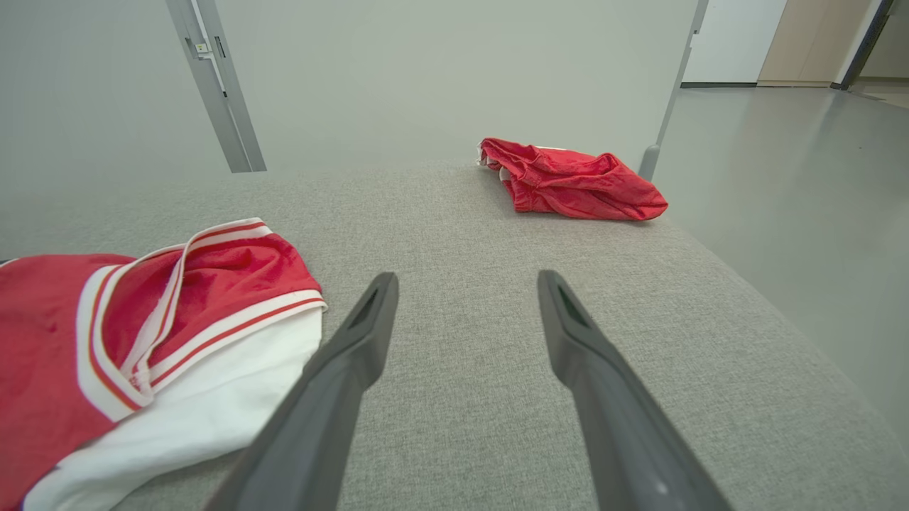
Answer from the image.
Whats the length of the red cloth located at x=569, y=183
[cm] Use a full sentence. Measured along its longest side, the red cloth located at x=569, y=183 is about 16.2 cm.
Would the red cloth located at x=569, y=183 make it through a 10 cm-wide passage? Yep
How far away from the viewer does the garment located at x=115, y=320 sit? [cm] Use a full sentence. The garment located at x=115, y=320 appears at a camera distance of 19.5 cm.
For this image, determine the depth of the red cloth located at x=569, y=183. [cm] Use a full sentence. By my estimate, the red cloth located at x=569, y=183 is 31.7 cm from the camera.
